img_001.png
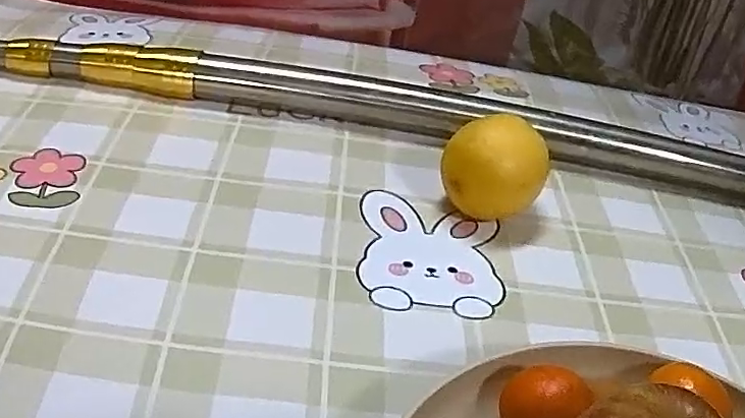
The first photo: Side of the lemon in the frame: right.
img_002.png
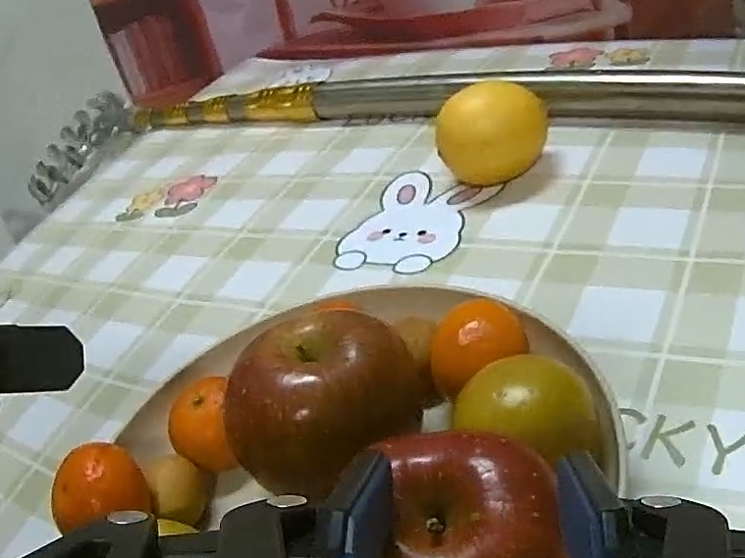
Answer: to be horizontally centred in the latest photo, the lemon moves left.
